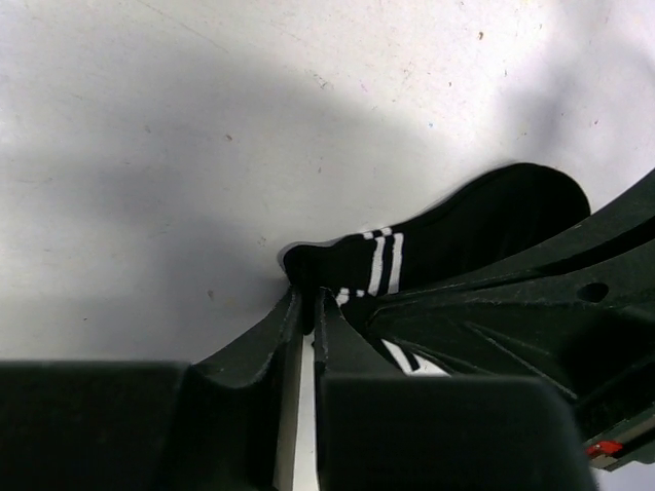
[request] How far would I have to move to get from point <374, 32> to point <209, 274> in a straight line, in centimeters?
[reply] approx. 9.6 centimeters
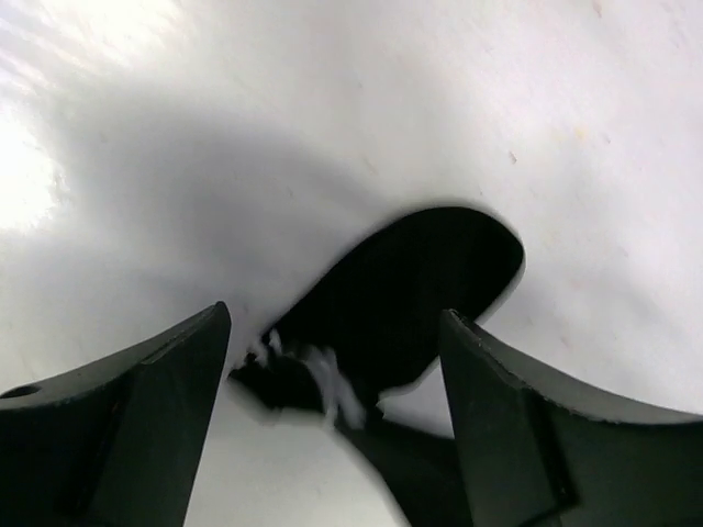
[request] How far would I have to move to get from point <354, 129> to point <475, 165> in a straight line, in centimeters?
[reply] approx. 6.6 centimeters
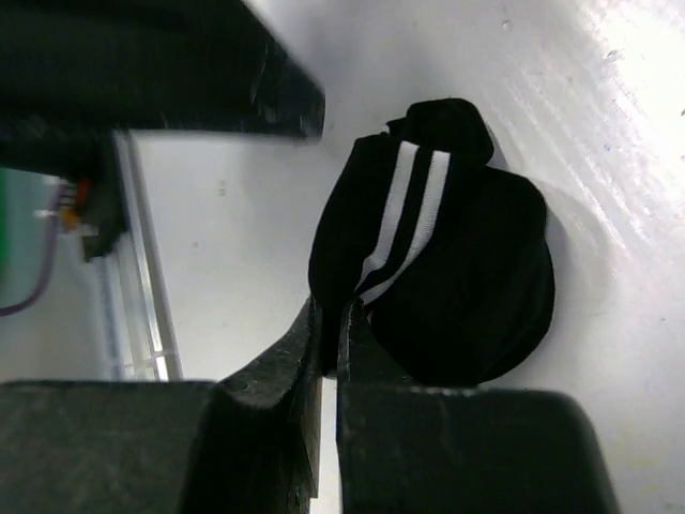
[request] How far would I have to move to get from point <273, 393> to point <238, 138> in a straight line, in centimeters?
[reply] approx. 18.0 centimeters
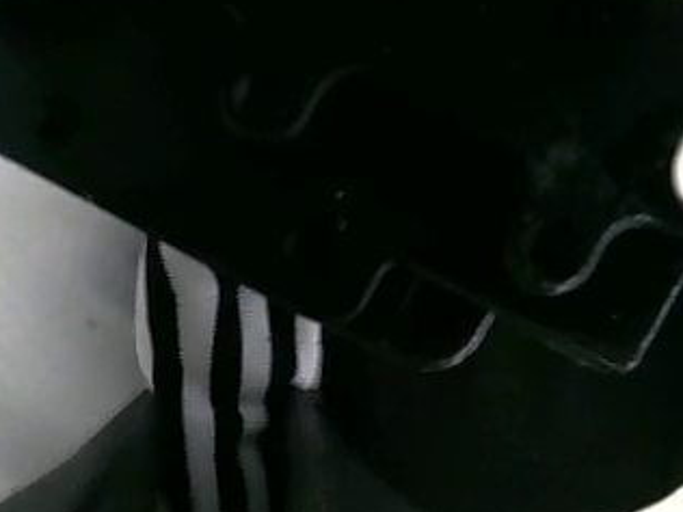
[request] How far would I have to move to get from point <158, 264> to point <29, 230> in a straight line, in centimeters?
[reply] approx. 2.8 centimeters
